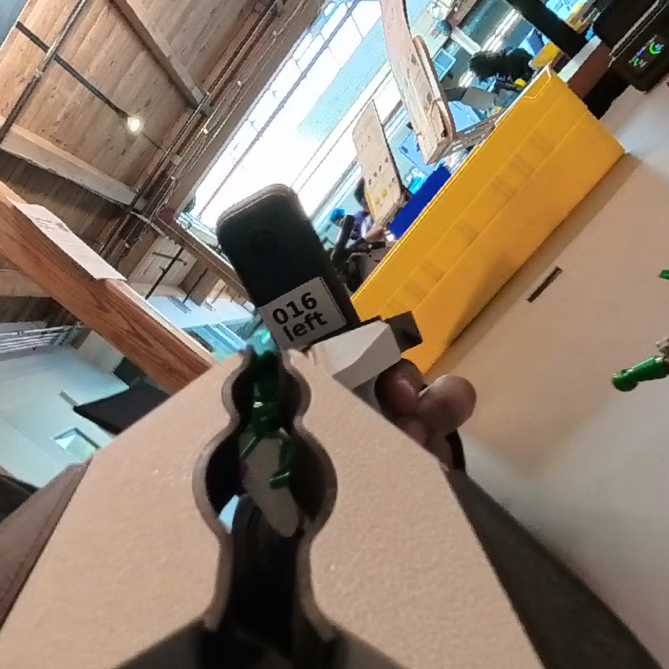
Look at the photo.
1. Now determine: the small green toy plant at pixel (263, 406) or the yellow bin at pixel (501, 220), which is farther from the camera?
the yellow bin
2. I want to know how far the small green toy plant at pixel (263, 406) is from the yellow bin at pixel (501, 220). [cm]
49.0 centimetres
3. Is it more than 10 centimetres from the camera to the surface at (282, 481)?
yep
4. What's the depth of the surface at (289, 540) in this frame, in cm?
32.7 centimetres
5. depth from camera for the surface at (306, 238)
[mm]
299 millimetres
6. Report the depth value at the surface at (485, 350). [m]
0.484 metres
